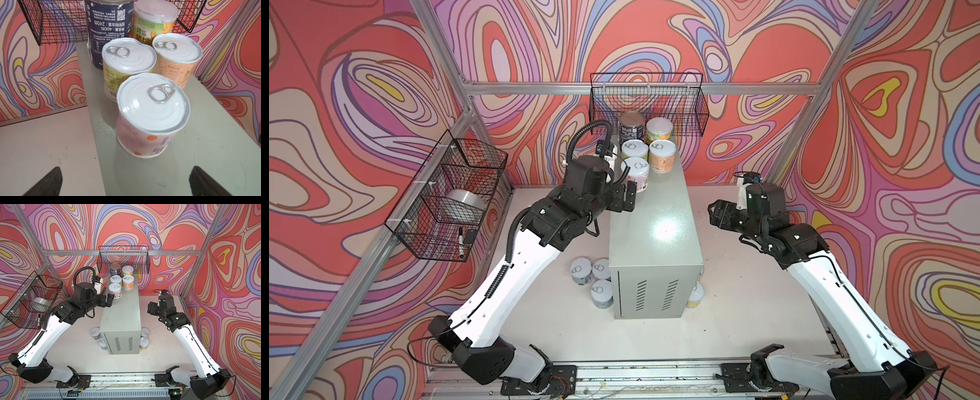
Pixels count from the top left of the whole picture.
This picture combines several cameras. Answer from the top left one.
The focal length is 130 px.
- horizontal and vertical TCP correction for the navy tin at (109, 24): Left: 0.020 m, up: 0.097 m
- the pink tin at (151, 116) from gripper fingertips: 0.054 m
- the yellow tin at (127, 61) distance (gripper tips): 0.126 m
- the navy tin at (109, 24) approach depth from the gripper tips: 0.148 m
